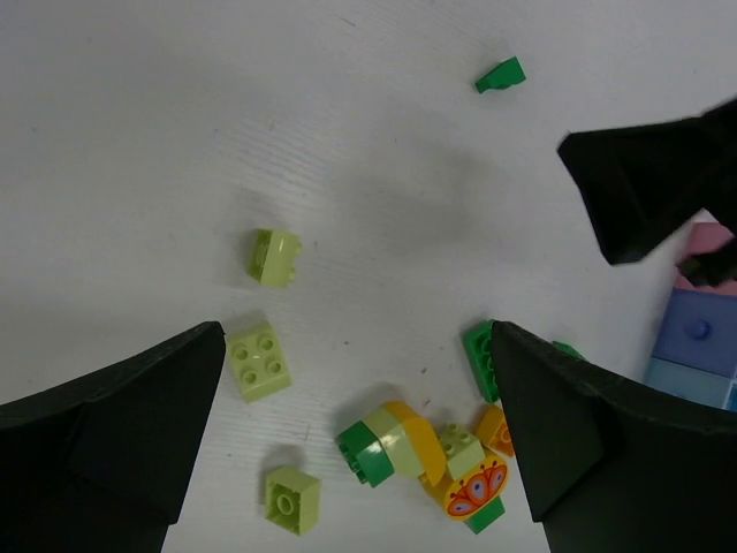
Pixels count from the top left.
From the camera, how far is the spot at pixel x=355, y=149 in cm? Round it.
Answer: It's about 31 centimeters away.
Where along the depth axis is the spot at pixel x=574, y=224, counting from the camera in cm? Round it.
Answer: 40 centimeters from the camera.
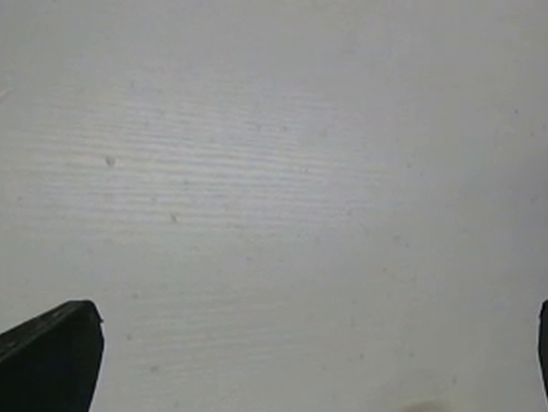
From the camera, how far is the spot at pixel x=414, y=120 in cm? Round it.
Answer: It's about 44 centimeters away.
Where along the depth axis is the spot at pixel x=99, y=104, counting from the camera in cm? Round it.
Answer: 37 centimeters from the camera.
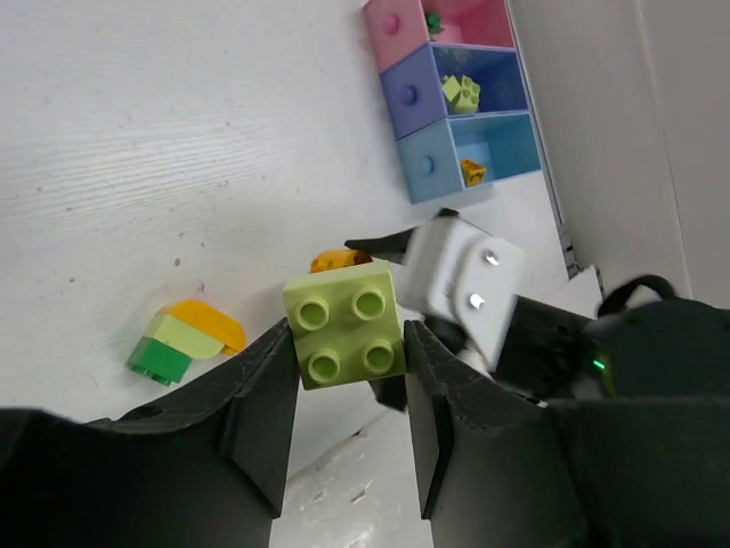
From the camera, how far is the spot at pixel x=573, y=182 in cm? Round it.
Answer: It's about 74 centimeters away.
Where along the depth axis is the spot at pixel x=186, y=98, counting from the camera in cm? Round it.
Answer: 36 centimeters from the camera.
